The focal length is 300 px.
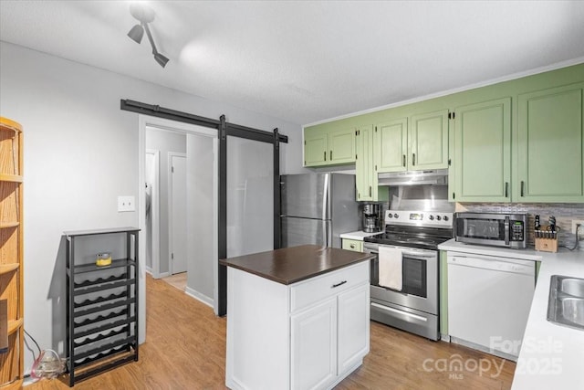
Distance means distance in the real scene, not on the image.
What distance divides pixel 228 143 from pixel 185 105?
605 millimetres

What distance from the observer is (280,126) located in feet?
13.1

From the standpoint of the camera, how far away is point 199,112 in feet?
10.2

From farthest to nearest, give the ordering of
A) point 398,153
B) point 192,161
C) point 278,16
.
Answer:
1. point 192,161
2. point 398,153
3. point 278,16

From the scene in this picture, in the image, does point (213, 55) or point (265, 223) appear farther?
point (265, 223)

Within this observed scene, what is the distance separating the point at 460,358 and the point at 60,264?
3.22 meters

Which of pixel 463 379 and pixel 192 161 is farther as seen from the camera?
pixel 192 161

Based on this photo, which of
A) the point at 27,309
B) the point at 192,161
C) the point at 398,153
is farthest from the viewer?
the point at 192,161

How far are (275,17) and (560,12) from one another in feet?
5.22

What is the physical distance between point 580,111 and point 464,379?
2146mm

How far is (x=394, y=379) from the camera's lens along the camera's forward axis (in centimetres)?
215

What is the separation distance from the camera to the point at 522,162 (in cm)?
250

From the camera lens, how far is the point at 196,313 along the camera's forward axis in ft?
11.0

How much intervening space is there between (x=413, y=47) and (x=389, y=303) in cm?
232

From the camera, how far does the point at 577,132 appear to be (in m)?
2.26

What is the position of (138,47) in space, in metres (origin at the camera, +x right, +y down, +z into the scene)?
(-1.08, -1.03, 2.11)

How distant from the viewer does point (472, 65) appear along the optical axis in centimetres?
234

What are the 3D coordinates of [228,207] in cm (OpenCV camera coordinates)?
(-71, 14, 338)

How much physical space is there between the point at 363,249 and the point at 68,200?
8.83ft

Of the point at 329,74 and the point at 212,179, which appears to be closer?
the point at 329,74

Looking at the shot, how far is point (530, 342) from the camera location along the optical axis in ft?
2.92

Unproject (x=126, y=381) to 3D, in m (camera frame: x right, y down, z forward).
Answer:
(-1.18, 1.32, 2.13)

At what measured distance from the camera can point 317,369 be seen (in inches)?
72.7
